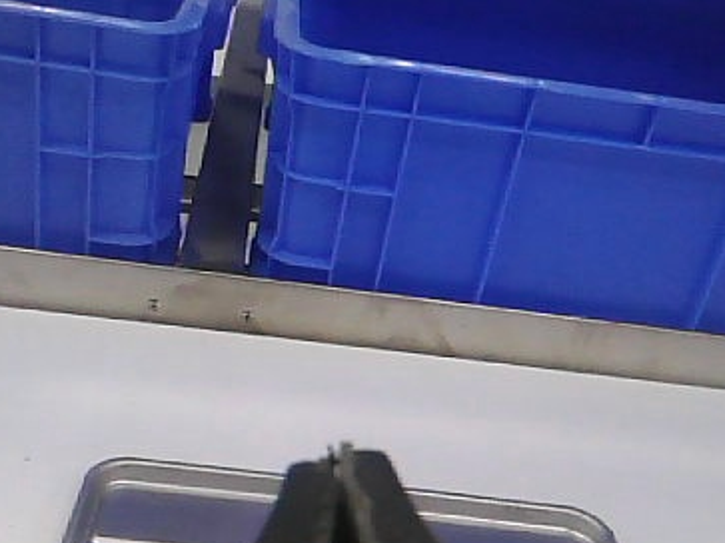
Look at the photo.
the spot at pixel x=178, y=308 depth beyond the spot at pixel x=296, y=432: 8.7 cm
the spot at pixel x=262, y=106 distance from the spot at pixel x=360, y=234: 28.9 cm
point-to-point distance the spot at pixel x=178, y=308–the spot at pixel x=296, y=432: 13.1 cm
the spot at pixel x=672, y=220 z-depth: 58.3 cm
the spot at pixel x=360, y=234 depth from viewpoint: 58.3 cm
depth to the spot at pixel x=472, y=252: 59.2 cm
the spot at pixel x=716, y=450 depth estimate: 55.8 cm
viewer distance to the spot at pixel x=262, y=106: 83.4 cm
